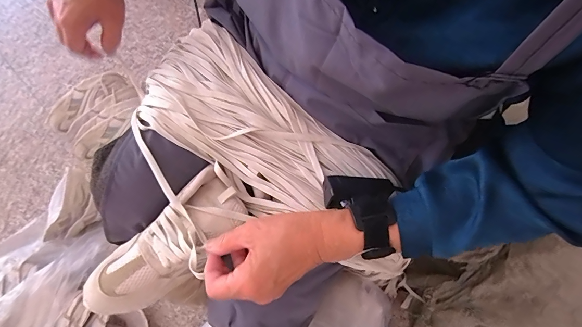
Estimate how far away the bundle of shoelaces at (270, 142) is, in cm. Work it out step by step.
Edges: (150, 73), (398, 280)
True size ≈ 40.2 cm
Size in the image = √((398 - 150)² + (280 - 73)²) = 323 px
Focal length ≈ 310 px
Distance from the camera = focal length · true size / size in the image = 310 · 40.2 / 323 = 38.6 cm
